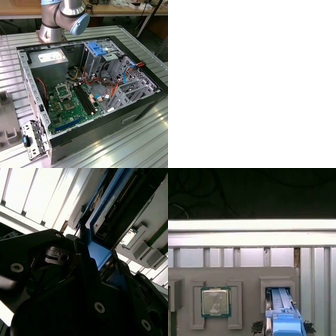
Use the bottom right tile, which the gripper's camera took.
Could you tell me whether the processor chip at 215,302 would fit into a gap 7 centimetres wide?
=> yes
Between the processor chip at 215,302 and the disk at 281,300, which is further from where the shot was taken?
=> the processor chip
distance camera the grey fixture plate at 249,276
=> roughly 26.9 centimetres
